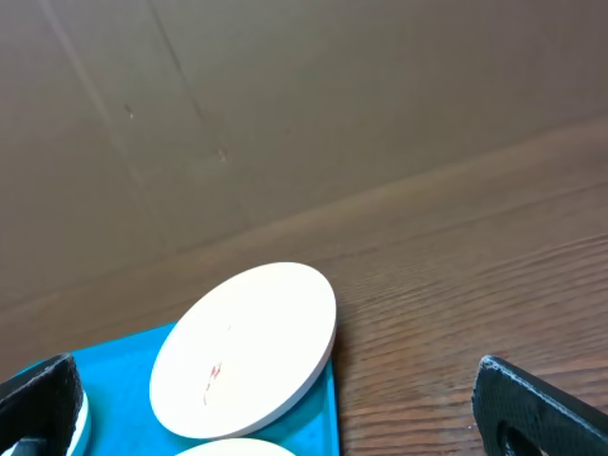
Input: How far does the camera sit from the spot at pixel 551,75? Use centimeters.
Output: 53.4
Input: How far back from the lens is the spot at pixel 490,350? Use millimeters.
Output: 297
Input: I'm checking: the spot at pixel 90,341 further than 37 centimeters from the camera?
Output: yes
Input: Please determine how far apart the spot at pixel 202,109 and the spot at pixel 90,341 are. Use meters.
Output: 0.346
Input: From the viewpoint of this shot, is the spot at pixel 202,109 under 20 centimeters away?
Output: no
